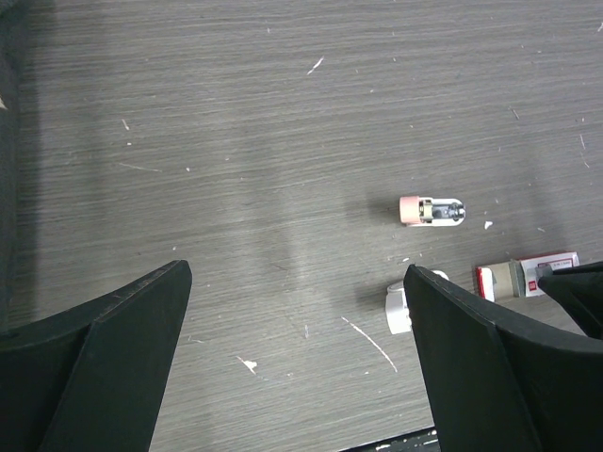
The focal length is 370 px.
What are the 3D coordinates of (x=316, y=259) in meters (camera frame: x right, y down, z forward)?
(0.014, 0.031, 0.355)

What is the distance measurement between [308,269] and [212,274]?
89 mm

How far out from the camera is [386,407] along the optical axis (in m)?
0.361

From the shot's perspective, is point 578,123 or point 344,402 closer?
point 344,402

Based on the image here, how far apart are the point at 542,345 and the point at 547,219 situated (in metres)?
0.402

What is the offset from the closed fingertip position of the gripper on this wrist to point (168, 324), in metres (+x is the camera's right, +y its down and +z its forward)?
(-0.043, 0.016, -0.025)

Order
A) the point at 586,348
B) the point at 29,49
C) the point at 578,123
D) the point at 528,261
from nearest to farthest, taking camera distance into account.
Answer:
1. the point at 586,348
2. the point at 29,49
3. the point at 528,261
4. the point at 578,123

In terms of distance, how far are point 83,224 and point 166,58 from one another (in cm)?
16.7

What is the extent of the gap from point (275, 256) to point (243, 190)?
0.069 m

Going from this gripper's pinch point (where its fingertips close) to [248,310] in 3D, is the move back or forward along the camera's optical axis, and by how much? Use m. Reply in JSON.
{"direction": "forward", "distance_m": 0.192}

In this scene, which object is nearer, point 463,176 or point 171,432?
point 171,432

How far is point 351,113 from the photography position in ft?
1.203

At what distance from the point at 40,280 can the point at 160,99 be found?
0.189 meters

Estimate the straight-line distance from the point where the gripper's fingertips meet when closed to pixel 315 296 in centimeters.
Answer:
21.0

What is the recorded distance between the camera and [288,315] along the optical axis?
1.142 feet

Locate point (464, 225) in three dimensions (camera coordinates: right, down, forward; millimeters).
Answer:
(170, -2, 383)

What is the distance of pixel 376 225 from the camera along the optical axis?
366 mm

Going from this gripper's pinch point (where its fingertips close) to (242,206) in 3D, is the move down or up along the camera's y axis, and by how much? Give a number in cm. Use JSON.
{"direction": "up", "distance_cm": 3.6}

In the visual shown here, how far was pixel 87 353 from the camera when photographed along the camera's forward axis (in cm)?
7.8

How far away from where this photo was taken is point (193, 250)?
335 millimetres

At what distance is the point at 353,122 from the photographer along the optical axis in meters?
0.367

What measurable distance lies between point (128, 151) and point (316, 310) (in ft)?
0.740

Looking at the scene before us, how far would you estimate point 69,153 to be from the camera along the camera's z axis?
1.050 feet

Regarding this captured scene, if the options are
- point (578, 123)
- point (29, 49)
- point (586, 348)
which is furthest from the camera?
point (578, 123)

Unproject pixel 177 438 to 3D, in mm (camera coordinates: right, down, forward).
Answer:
(-111, 188, 327)

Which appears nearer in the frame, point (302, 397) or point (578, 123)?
point (302, 397)

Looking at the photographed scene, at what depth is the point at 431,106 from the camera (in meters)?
0.382
